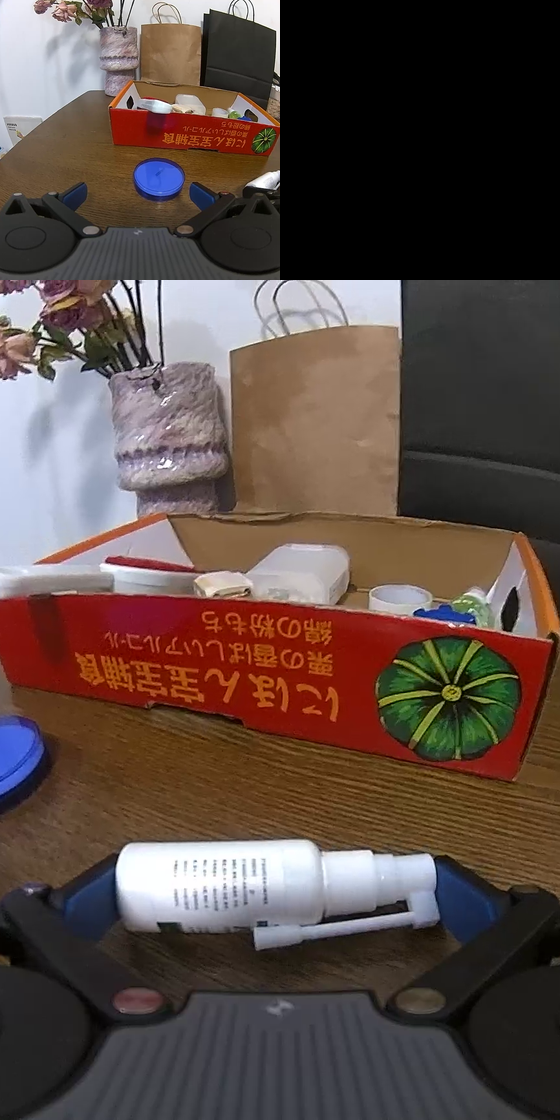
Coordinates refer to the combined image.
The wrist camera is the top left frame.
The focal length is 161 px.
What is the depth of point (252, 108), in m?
0.332
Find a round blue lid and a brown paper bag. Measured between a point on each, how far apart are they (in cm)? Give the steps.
Round blue lid: pixel (159, 179), depth ≈ 20.2 cm
Brown paper bag: pixel (169, 54), depth ≈ 46.9 cm
Offset across the image ≈ 35.2 cm
Depth offset = 46.9 - 20.2 = 26.7 cm
Distance = √(offset across the image² + depth offset²) = √(35.2² + 26.7²) = 44.2 cm
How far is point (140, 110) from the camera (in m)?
0.243
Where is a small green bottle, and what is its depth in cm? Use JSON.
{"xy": [233, 113], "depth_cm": 37.3}
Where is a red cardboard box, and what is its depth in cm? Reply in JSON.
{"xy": [193, 135], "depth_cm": 25.7}
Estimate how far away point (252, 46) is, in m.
0.345
